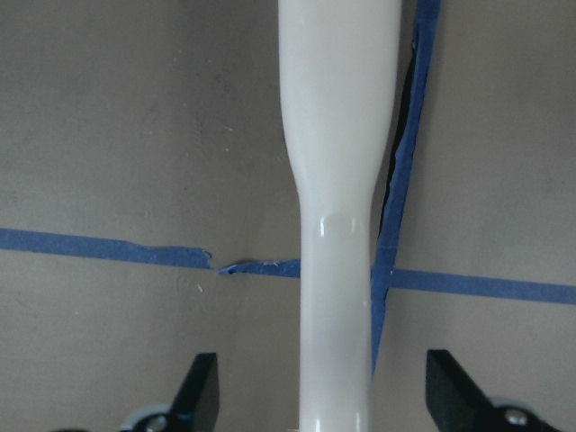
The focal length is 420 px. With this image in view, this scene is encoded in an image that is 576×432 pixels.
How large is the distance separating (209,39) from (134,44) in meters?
0.031

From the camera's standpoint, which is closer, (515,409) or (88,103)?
(515,409)

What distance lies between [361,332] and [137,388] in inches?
5.29

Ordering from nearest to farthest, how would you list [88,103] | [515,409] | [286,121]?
[515,409] < [286,121] < [88,103]

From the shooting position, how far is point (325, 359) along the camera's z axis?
132 millimetres

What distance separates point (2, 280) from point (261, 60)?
0.516 ft

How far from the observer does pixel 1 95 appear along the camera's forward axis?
6.94 inches

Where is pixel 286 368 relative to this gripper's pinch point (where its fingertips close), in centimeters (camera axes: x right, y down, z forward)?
(-1.4, 1.9, 5.1)

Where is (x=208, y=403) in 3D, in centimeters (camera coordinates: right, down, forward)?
(-2.7, 6.0, 13.1)

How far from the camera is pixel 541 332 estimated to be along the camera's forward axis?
21.2 centimetres

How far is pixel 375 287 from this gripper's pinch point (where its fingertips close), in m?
0.057

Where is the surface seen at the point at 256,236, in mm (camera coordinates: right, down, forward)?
(-17, 11, 195)

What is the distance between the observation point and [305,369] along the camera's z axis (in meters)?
0.135

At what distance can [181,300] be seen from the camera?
0.200 m

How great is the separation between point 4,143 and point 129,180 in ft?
0.180

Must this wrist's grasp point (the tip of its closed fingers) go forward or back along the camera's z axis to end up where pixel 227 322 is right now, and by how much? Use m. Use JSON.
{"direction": "forward", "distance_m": 0.044}

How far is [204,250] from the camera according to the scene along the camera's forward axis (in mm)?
195

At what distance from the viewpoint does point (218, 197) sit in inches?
7.49

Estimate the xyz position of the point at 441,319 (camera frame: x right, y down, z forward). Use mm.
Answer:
(74, 53, 208)

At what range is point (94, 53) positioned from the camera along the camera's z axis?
0.174 metres

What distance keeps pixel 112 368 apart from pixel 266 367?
7.7 cm

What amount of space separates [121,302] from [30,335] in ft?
0.159

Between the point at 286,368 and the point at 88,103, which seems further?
the point at 286,368

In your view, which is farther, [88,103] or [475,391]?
[88,103]

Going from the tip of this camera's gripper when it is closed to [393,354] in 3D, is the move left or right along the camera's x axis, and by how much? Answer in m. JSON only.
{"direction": "right", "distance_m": 0.040}

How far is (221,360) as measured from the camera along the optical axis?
20.8 cm

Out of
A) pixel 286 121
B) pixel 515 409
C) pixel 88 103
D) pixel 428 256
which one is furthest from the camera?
pixel 428 256
